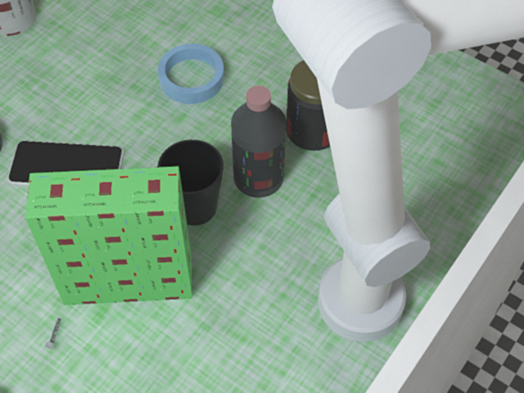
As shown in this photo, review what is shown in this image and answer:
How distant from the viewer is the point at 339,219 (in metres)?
0.92

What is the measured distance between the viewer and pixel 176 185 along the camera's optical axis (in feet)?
3.03

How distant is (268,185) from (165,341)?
248mm

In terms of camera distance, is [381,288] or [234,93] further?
[234,93]

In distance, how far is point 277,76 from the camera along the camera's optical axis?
1283 mm

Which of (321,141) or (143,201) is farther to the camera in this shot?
(321,141)

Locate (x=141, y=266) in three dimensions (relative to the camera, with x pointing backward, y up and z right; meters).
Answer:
(-1.006, -0.082, -0.141)

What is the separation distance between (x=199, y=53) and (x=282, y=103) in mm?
150

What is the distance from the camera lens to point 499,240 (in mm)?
765

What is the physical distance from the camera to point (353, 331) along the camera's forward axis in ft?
3.38

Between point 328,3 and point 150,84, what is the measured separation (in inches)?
28.31

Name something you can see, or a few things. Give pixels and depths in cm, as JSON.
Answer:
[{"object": "box", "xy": [112, 234], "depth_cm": 94.1}, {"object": "bottle", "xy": [258, 144], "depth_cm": 106.4}]

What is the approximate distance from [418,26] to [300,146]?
2.051 ft

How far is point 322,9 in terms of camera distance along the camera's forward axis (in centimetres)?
58.8

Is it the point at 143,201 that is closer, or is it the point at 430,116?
the point at 143,201

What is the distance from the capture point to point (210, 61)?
128.7 centimetres

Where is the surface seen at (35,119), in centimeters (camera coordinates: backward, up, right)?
(-123.9, 11.2, -32.6)

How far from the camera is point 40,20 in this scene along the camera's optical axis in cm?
134.4
